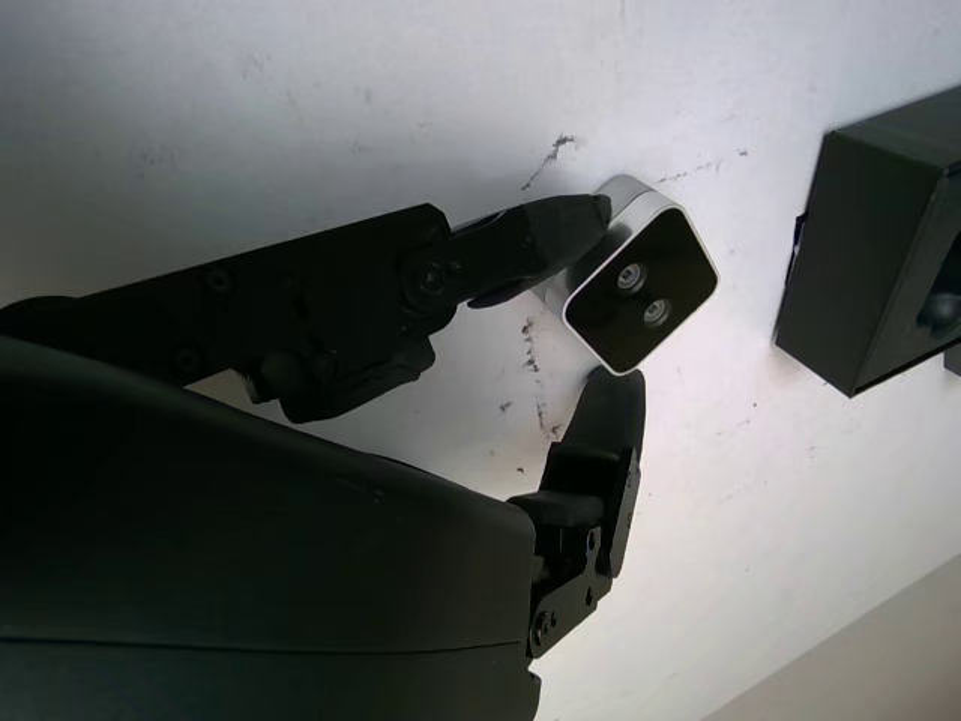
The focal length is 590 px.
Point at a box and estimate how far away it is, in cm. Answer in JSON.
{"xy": [879, 256], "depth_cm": 18.4}
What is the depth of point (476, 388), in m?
0.192
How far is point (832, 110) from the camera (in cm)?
18.1
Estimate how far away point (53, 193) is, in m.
0.111
